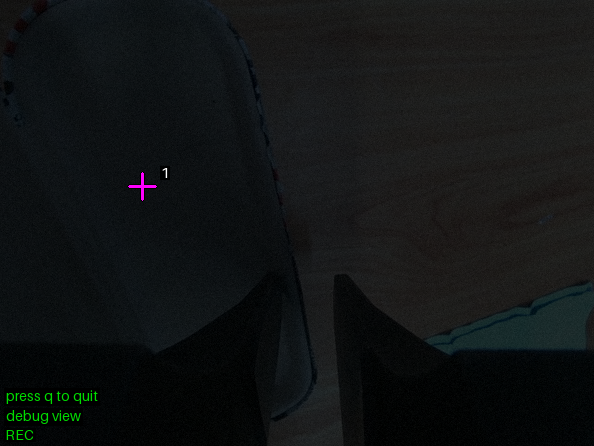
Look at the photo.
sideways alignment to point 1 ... left by 0.054m
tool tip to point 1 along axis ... 0.010m
